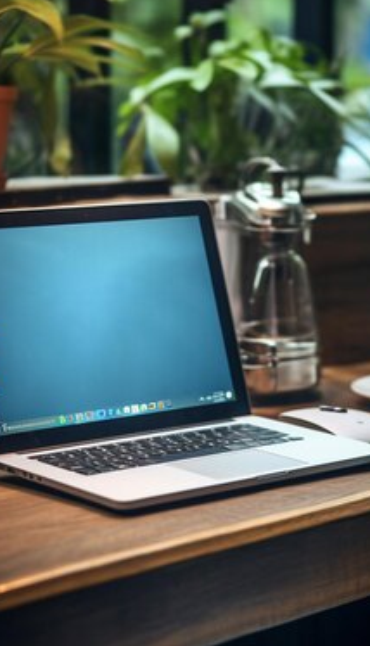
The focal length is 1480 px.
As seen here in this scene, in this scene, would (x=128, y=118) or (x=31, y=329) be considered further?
(x=128, y=118)

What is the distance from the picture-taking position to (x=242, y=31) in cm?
300

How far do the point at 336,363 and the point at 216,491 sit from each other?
35.3 inches

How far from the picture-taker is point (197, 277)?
1.81 meters

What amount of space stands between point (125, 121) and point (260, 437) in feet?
3.15

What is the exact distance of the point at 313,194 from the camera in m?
2.40

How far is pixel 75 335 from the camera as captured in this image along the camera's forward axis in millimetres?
1694

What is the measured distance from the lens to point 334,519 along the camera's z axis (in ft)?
4.83

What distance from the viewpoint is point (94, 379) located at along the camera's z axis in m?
1.69

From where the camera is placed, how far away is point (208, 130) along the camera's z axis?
246cm

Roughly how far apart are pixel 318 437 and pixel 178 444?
17 centimetres

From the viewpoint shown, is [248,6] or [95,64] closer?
[95,64]

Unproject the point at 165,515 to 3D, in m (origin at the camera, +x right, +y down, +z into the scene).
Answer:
(-0.02, 0.19, 1.44)

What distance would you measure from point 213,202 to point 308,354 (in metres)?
0.31

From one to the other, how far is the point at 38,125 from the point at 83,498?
104cm

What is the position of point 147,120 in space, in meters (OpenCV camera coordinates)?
(-0.06, -0.32, 2.36)

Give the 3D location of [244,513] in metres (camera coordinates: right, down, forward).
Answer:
(0.06, 0.18, 1.44)

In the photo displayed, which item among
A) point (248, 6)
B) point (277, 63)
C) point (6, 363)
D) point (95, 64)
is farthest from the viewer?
point (248, 6)

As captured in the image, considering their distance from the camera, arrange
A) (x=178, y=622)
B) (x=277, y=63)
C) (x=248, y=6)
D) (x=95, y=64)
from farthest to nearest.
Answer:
1. (x=248, y=6)
2. (x=277, y=63)
3. (x=95, y=64)
4. (x=178, y=622)

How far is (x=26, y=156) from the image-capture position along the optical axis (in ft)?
8.25

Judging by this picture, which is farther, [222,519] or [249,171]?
[249,171]

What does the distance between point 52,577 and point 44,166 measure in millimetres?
1275

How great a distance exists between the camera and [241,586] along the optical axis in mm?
1397
